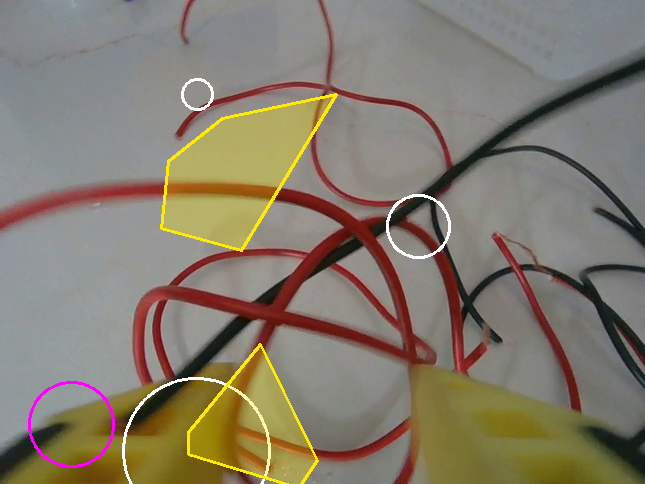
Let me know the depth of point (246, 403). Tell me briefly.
Close to 151 mm.
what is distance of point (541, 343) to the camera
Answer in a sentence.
Its depth is about 171 mm.
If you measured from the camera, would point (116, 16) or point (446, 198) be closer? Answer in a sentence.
I'd say point (446, 198).
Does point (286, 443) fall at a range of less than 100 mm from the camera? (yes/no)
No.
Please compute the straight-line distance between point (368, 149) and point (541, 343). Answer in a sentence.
That's roughly 140 mm.
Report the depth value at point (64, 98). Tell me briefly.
259 mm.
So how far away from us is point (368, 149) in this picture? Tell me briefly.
Approximately 242 mm.
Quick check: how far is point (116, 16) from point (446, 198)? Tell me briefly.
About 310 mm.
